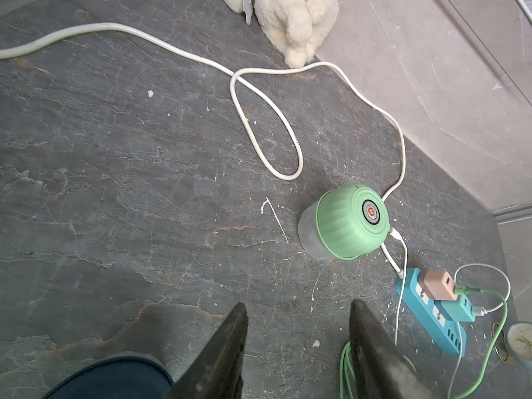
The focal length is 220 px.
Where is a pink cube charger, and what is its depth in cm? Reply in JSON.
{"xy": [436, 281], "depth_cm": 36.8}
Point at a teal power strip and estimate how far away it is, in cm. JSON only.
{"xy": [440, 327], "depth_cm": 38.8}
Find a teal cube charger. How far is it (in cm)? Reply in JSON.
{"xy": [456, 309], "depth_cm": 37.3}
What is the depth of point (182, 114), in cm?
30.9
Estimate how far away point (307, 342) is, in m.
0.290
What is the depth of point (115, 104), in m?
0.270
